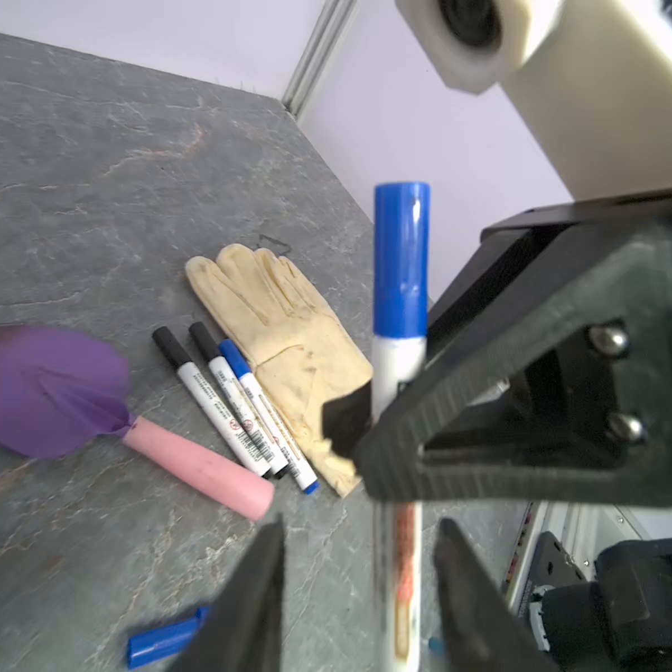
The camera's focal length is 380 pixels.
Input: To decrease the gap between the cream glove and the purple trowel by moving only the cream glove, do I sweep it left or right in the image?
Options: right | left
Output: left
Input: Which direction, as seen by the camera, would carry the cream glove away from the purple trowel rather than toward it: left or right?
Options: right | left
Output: right
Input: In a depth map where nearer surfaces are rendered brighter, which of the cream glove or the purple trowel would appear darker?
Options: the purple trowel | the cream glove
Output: the cream glove
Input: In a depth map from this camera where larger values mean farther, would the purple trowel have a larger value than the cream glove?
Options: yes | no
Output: no
